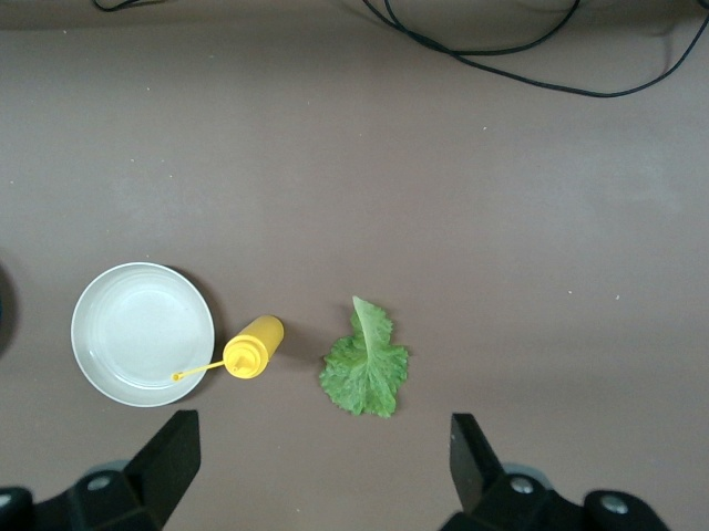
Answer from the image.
Are the camera and point (38, 468) less than 100cm apart? Return JSON.
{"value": true}
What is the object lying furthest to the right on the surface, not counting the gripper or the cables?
A green lettuce leaf
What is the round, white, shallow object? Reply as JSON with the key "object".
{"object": "plate"}
Please tell me whether the ruffled green lettuce leaf at (366, 366) or point (151, 509) is farther from the camera. Return JSON.
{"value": "ruffled green lettuce leaf at (366, 366)"}
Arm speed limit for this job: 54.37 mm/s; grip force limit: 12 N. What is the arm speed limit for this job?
The arm speed limit is 54.37 mm/s.
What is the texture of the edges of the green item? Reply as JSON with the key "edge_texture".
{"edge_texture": "ruffled"}
